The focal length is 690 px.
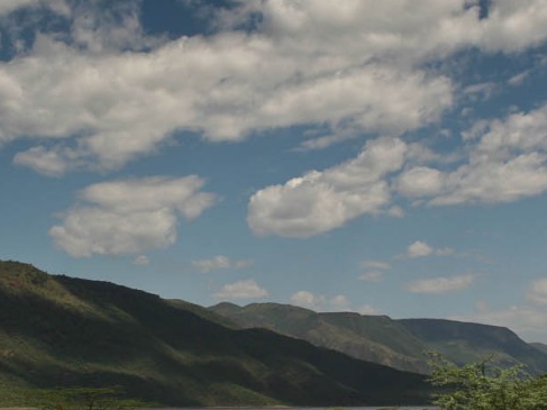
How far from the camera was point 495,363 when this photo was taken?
18044mm

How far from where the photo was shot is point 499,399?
1639cm

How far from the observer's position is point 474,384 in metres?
17.0

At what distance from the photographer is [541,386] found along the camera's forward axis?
1645cm
